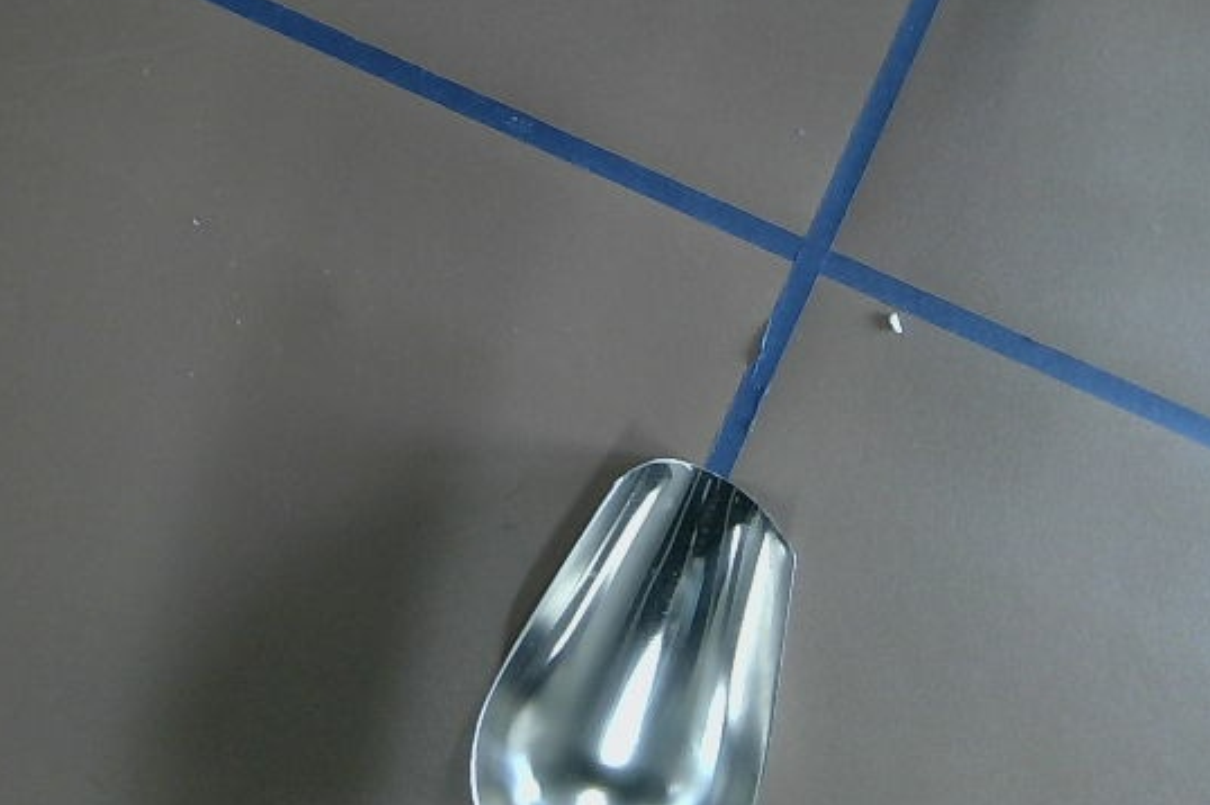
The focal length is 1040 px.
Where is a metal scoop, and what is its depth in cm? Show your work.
Pixel: (630, 698)
Edges: (527, 627), (778, 664)
Size in pixels = √((778 − 527)² + (664 − 627)²) = 254 px
True size ≈ 9.3 cm
Distance = focal length × true size / size in pixels = 1040 × 9.3 / 254 = 38.1 cm
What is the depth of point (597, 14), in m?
0.395
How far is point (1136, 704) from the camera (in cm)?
38.8
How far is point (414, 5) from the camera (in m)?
0.394
